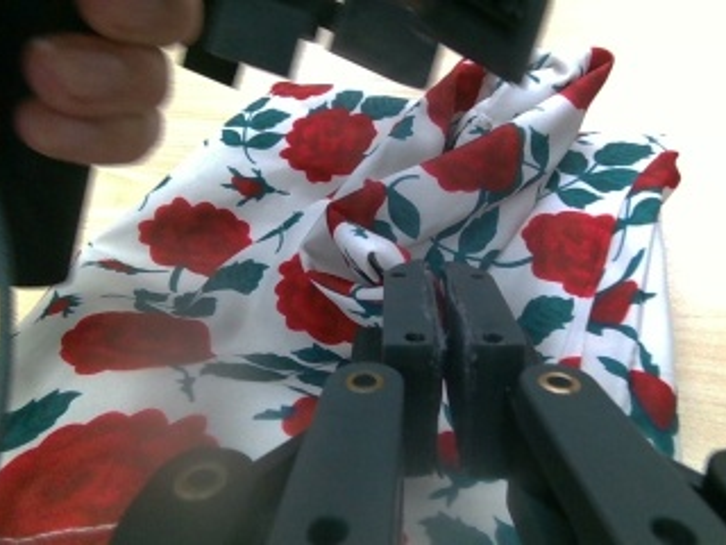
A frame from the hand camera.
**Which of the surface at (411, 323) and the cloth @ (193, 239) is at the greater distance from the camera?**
The cloth @ (193, 239).

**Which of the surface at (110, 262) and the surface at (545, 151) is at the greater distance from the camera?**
The surface at (110, 262).

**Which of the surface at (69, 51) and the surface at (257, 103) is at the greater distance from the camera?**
The surface at (257, 103).

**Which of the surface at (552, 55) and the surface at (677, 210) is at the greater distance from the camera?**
The surface at (677, 210).

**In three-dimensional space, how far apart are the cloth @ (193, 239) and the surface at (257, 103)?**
0.073 metres.

